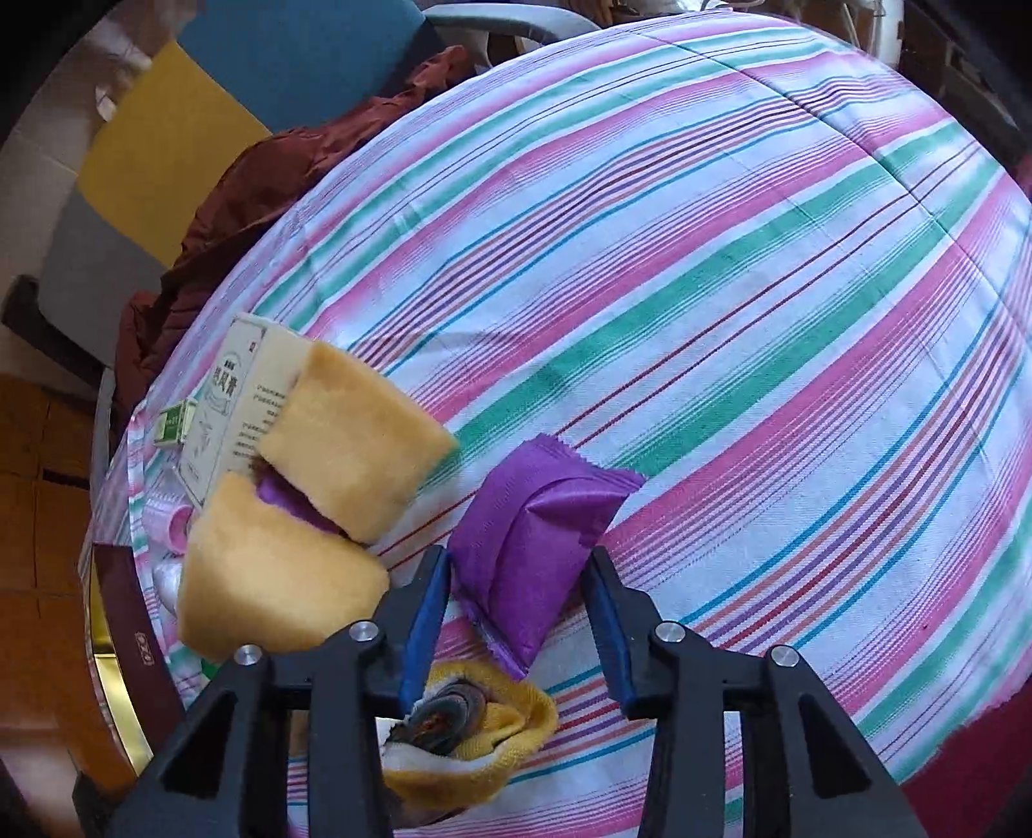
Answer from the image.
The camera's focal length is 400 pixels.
Point to the rolled yellow sock, then give the depth in cm. If something is missing from the image, reply "n/a".

(478, 722), 10.2 centimetres

At which pixel can you see a purple packet, and how far away, in cm? If something is missing from the image, reply "n/a".

(536, 535), 10.3 centimetres

